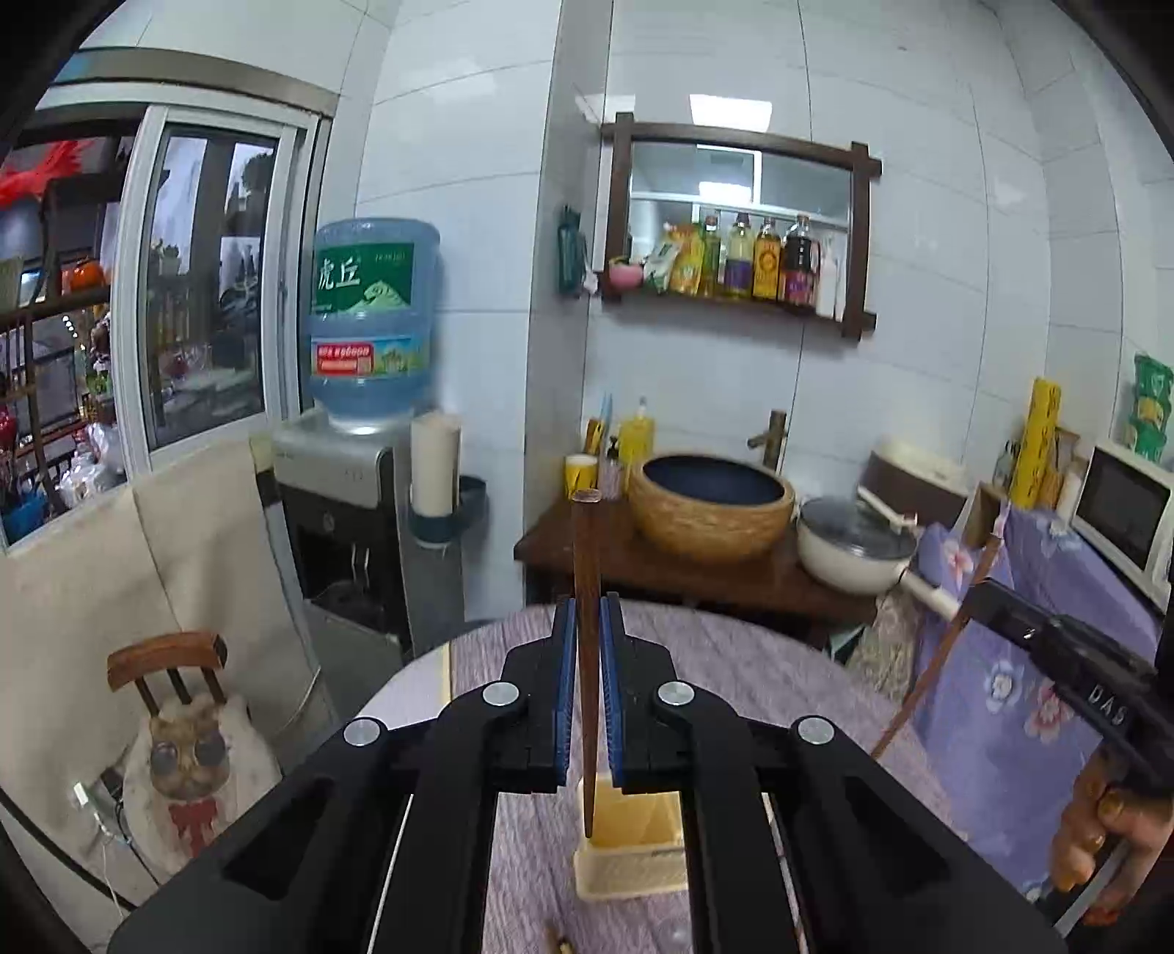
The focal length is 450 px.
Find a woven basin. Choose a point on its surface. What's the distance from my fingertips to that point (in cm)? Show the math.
Where the fingertips would meet: pixel (587, 610), depth: about 13.1 cm
Woven basin: pixel (703, 508), depth: about 84.1 cm
Ahead = object depth - fingertip depth = 84.1 - 13.1 = 71.0 cm
Right of the fingertips: about 21.9 cm
Down from the fingertips: about -0.6 cm
Total distance = sqrt(ahead^2 + right^2 + down^2) = sqrt(71.0^2 + 21.9^2 + (-0.6)^2) = 74.3 cm
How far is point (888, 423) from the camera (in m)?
1.056
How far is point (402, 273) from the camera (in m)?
0.683
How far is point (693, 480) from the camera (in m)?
1.126
